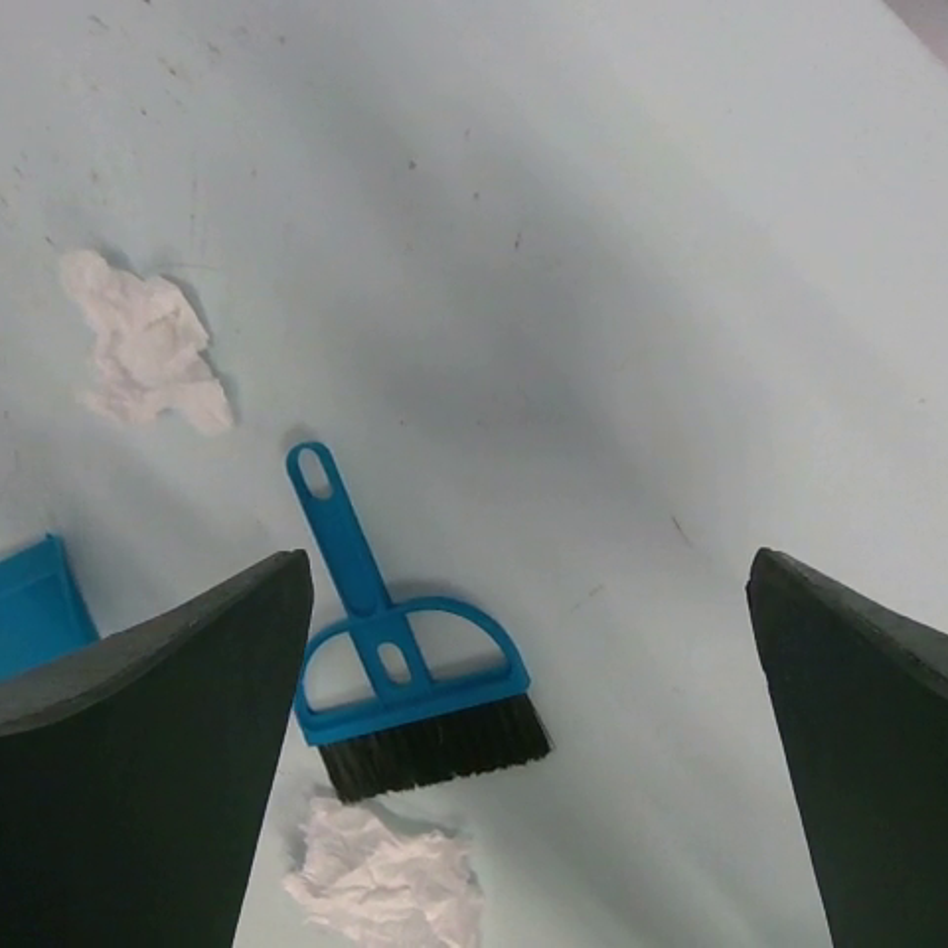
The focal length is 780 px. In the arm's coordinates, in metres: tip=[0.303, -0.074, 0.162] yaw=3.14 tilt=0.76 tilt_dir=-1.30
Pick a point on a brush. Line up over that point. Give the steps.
Brush: at (427, 731)
Going straight down, the gripper lands at: (631, 463)
Gap right in the image ≈ -0.087 m
Gap up in the image ≈ -0.119 m
Image right, in the arm's axes = (cos(yaw), sin(yaw)) = (cos(3.14), sin(3.14)) = (-1.000, 0.002)
Image up, in the arm's axes = (-sin(yaw), cos(yaw)) = (-0.002, -1.000)
Move = gap right × image right + gap up × image up = -0.087 × (-1.000, 0.002) + (-0.119) × (-0.002, -1.000) = (0.087, 0.119) m
Goal = tip + move = (0.303, -0.074) + (0.087, 0.119) = (0.390, 0.045) m
Length of the move = √(0.087² + 0.119²) = 0.147 m
Lined up to begin with (within 0.02 m)? 0.147 ≥ 0.02, so no
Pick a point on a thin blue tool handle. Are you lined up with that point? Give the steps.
Thin blue tool handle: at (330, 514)
Going straight down, the gripper lands at: (631, 463)
Gap right in the image ≈ -0.124 m
Gap up in the image ≈ -0.024 m
Image right, in the arm's axes = (cos(yaw), sin(yaw)) = (cos(3.14), sin(3.14)) = (-1.000, 0.002)
Image up, in the arm's axes = (-sin(yaw), cos(yaw)) = (-0.002, -1.000)
Move = gap right × image right + gap up × image up = -0.124 × (-1.000, 0.002) + (-0.024) × (-0.002, -1.000) = (0.124, 0.024) m
Goal = tip + move = (0.303, -0.074) + (0.124, 0.024) = (0.427, -0.050) m
Length of the move = √(0.124² + 0.024²) = 0.126 m
Lined up (within 0.02 m)? 0.126 ≥ 0.02, so no
